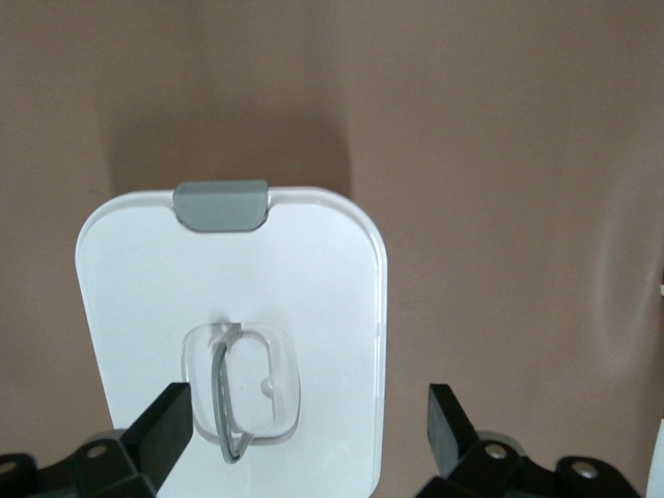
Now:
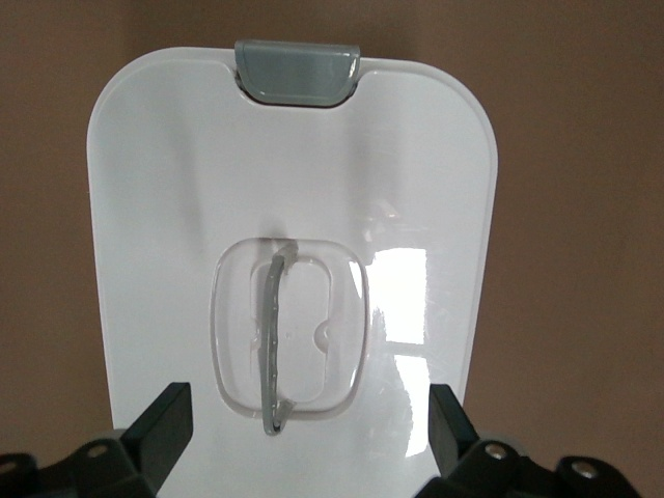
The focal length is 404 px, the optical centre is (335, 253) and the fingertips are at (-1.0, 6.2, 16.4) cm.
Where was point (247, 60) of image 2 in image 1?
[182, 205]
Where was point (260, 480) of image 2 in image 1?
[234, 489]
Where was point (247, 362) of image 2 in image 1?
[213, 406]
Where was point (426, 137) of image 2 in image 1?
[325, 245]
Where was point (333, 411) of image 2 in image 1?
[283, 437]
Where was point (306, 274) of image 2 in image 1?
[250, 346]
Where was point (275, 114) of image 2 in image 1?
[209, 239]
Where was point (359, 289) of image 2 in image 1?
[291, 354]
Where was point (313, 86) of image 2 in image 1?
[234, 218]
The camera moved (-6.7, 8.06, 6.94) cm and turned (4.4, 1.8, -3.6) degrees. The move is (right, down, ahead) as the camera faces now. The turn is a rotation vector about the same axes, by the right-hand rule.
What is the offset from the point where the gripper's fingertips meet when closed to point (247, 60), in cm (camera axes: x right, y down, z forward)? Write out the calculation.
In image 1: (182, 205)
Lens distortion: small
Corrected for the turn = (182, 205) rotated by (-4.4, -1.8, 3.6) degrees = (171, 226)
Shift in y = 226 - 60 = 166 px
Pixels from centre = 226 - 253 = -27 px
Depth = (focal length * move down - pixels from centre * move ahead) / shift = (404 * 8.06 - (-27) * 6.94) / 166 = (3256.24 - (-187.38)) / 166 = 3443.62 / 166 = 20.7 cm
Right of the camera = (x - centre x) * depth / focal length = (247 - 335) * 20.7 / 404 = -4.5 cm
Down from the camera = (y - centre y) * depth / focal length = (60 - 253) * 20.7 / 404 = -9.9 cm
Offset = (right, down, depth) - fingertips = (-4.5, -9.9, 20.7) - (-1.0, 6.2, 16.4) = (-3.5, -16.1, 4.3) cm
Between the fingers? no
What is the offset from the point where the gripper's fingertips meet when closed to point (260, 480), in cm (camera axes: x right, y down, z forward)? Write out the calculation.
In image 1: (234, 489)
Lens distortion: small
Corrected for the turn = (234, 489) rotated by (-4.4, -1.8, 3.6) degrees = (198, 527)
Shift in x = 198 - 260 = -62 px
Pixels from centre = 198 - 335 = -137 px
Depth = (focal length * move right - pixels from centre * move ahead) / shift = (404 * (-6.7) - (-137) * 6.94) / (-62) = (-2706.8 - (-950.78)) / (-62) = -1756.02 / (-62) = 28.3 cm
Right of the camera ~ -5.3 cm
Down from the camera ~ 16.1 cm
Offset = (right, down, depth) - fingertips = (-5.3, 16.1, 28.3) - (-1.0, 6.2, 16.4) = (-4.3, 9.9, 11.9) cm
Between the fingers? no
